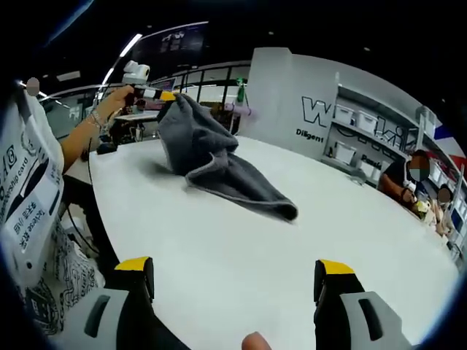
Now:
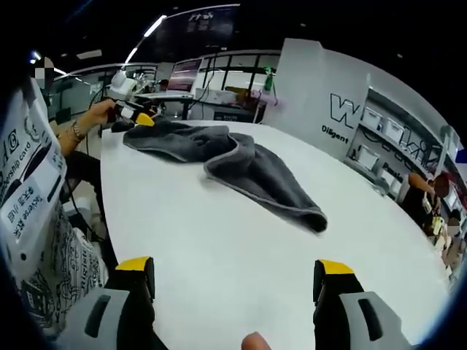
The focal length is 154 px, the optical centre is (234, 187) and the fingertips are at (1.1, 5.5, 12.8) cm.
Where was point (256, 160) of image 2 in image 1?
[229, 167]
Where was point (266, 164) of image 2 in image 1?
[238, 169]
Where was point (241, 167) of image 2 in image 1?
[217, 175]
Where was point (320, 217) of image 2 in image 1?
[290, 207]
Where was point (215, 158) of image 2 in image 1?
[195, 170]
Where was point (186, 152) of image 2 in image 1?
[170, 165]
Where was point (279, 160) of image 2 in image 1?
[251, 166]
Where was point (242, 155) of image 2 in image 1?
[217, 166]
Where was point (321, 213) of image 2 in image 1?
[291, 203]
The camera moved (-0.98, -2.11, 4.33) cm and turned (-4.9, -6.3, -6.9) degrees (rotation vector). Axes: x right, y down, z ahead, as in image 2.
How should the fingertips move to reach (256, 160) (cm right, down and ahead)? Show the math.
Match in image 1: (229, 167)
Lens distortion: small
With the camera's turn undone = (229, 167) rotated by (4.9, 6.3, 6.9) degrees = (249, 154)
Shift in x = 249 - 256 = -7 px, too small to triangulate
Depth by eye: about 30.8 cm
Right of the camera = (x - centre x) * depth / focal length = (256 - 234) * 30.8 / 154 = 4.4 cm
Down from the camera = (y - centre y) * depth / focal length = (160 - 187) * 30.8 / 154 = -5.4 cm
Offset = (right, down, depth) - fingertips = (4.4, -5.4, 30.8) - (1.1, 5.5, 12.8) = (3.3, -10.9, 18.0) cm
Would closing now pinch that exact spot? no
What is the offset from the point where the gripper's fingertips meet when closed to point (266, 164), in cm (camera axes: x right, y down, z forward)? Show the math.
Match in image 1: (238, 169)
Lens distortion: small
With the camera's turn undone = (238, 169) rotated by (4.9, 6.3, 6.9) degrees = (258, 157)
Shift in x = 258 - 266 = -8 px, too small to triangulate
Depth by eye: about 30.4 cm
Right of the camera: about 6.5 cm
Down from the camera: about -4.6 cm
Offset = (right, down, depth) - fingertips = (6.5, -4.6, 30.4) - (1.1, 5.5, 12.8) = (5.4, -10.1, 17.6) cm
Would closing now pinch that exact spot? no
